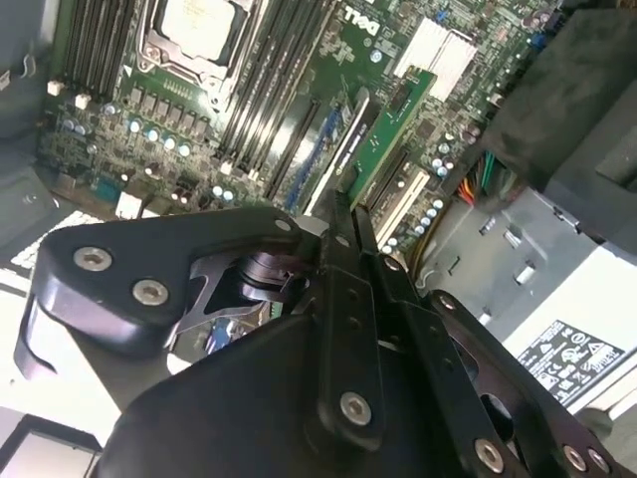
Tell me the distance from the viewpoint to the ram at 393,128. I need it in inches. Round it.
6
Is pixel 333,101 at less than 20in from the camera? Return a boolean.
true
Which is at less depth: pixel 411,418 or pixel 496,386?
pixel 411,418
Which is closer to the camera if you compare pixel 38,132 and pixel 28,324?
pixel 28,324
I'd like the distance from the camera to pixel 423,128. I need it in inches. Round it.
12
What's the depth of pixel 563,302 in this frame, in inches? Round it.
8
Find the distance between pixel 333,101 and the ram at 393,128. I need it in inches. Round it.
6
